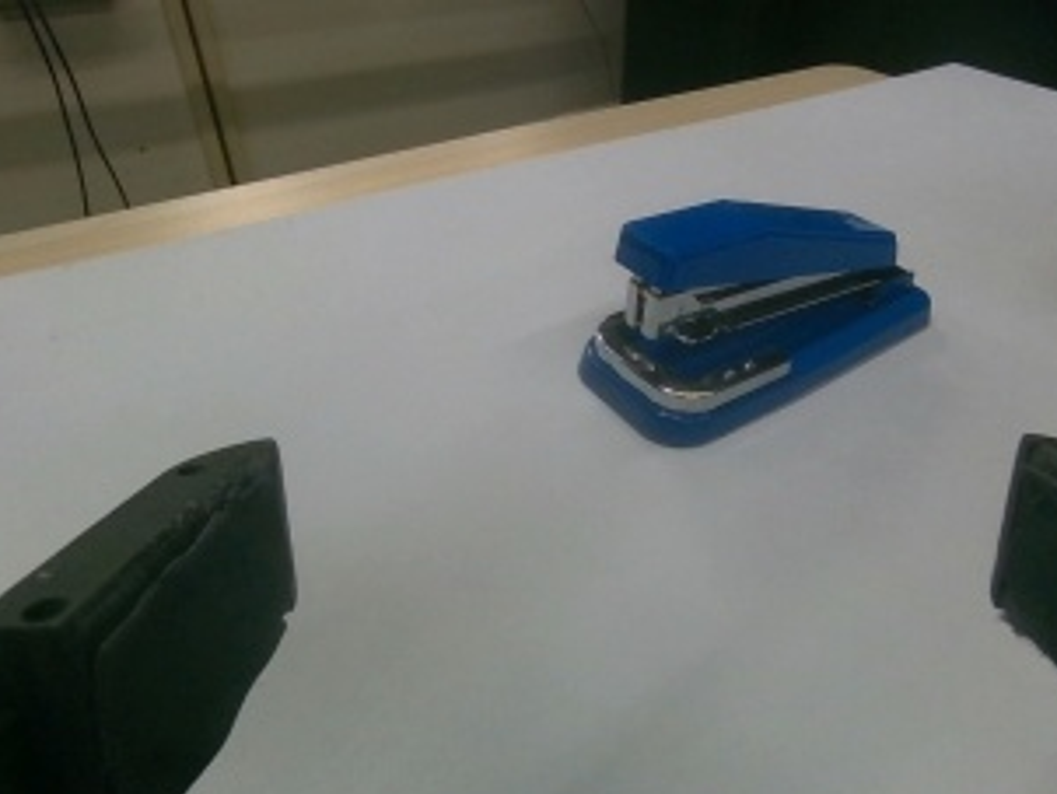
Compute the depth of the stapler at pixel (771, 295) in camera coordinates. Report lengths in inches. 9.9 inches from the camera.
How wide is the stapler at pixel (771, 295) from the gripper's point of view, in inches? Somewhere near 2.7 inches.
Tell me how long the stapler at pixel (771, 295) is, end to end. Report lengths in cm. close to 11.4 centimetres
